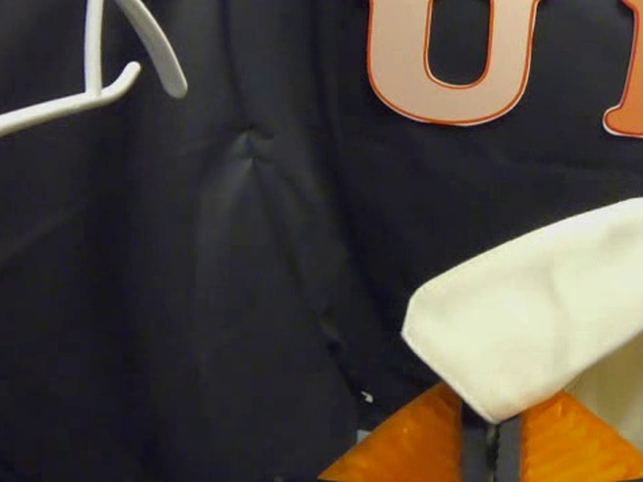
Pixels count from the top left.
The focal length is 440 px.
Which one is more in the foreground, the spot at (514, 61) or the spot at (320, 376)?
The spot at (514, 61)
Which one is more in the foreground, the spot at (386, 125) or the spot at (556, 397)?
The spot at (556, 397)
Which one is more in the foreground, the spot at (457, 70) or the spot at (282, 356)?
The spot at (457, 70)
